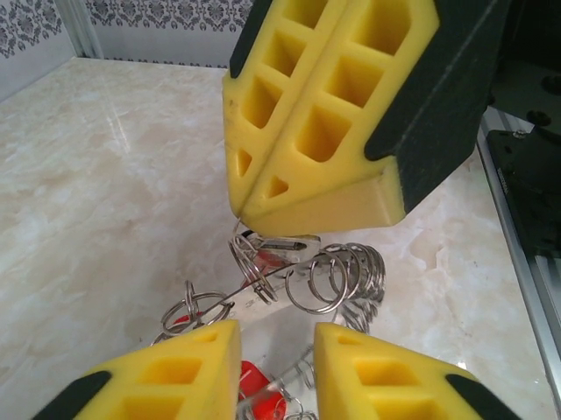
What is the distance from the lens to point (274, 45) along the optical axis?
0.265 ft

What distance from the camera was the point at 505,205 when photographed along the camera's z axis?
0.353m

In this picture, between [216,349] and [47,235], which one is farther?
[47,235]

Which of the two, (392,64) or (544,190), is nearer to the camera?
(392,64)

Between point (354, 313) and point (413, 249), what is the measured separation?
3.61 inches

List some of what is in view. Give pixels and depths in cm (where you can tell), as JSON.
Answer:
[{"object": "keyring", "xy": [332, 276]}, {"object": "red-headed key", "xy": [256, 390], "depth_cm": 22.5}]

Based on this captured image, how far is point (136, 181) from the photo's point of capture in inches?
15.50

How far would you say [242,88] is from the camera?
0.084m

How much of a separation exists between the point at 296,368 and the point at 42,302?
0.710 feet

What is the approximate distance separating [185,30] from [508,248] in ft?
2.127

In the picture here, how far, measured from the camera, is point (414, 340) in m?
0.254

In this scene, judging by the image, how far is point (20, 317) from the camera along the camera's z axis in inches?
10.82

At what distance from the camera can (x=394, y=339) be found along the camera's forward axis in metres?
0.255

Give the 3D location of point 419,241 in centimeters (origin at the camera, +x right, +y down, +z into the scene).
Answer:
(13.5, 2.7, 32.1)

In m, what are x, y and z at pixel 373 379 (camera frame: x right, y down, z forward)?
(0.021, 0.036, 0.073)

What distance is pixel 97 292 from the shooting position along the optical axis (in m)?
0.290

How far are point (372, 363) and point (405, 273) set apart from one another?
9.63 inches

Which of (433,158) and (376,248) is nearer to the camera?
(433,158)
